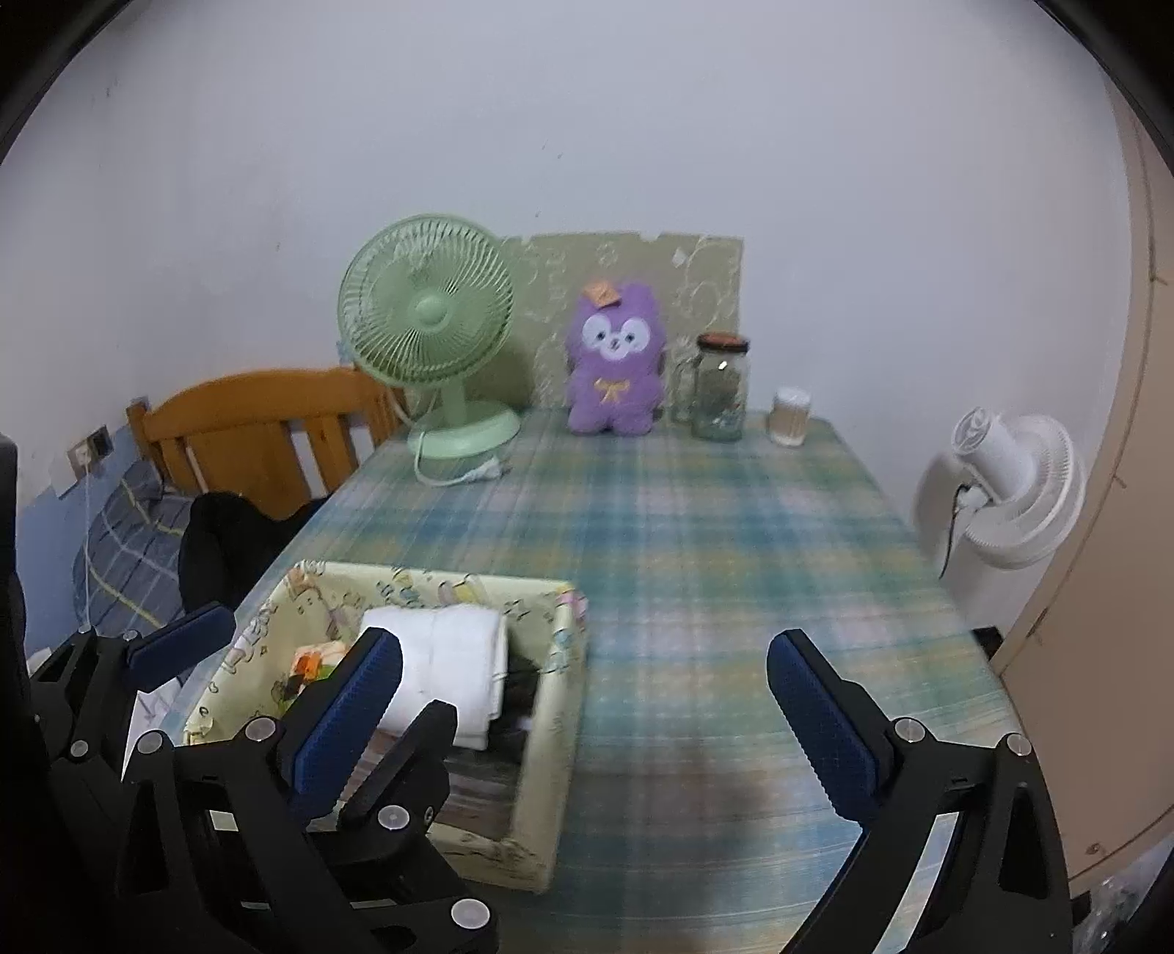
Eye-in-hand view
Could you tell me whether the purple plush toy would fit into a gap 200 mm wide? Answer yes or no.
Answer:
Yes
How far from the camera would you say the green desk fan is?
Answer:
447 mm
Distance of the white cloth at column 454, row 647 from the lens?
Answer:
215 mm
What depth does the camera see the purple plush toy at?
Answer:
588 mm
